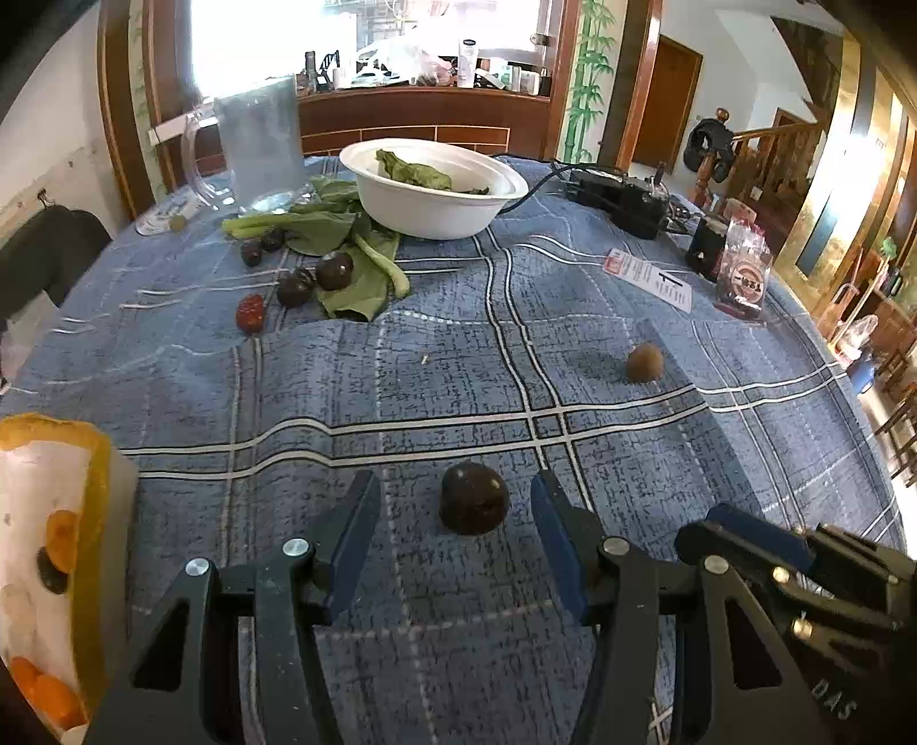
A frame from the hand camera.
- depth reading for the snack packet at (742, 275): 0.237 meters
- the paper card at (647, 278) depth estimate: 0.261 meters
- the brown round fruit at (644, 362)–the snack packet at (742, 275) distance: 0.197 meters
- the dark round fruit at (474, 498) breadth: 0.027 meters
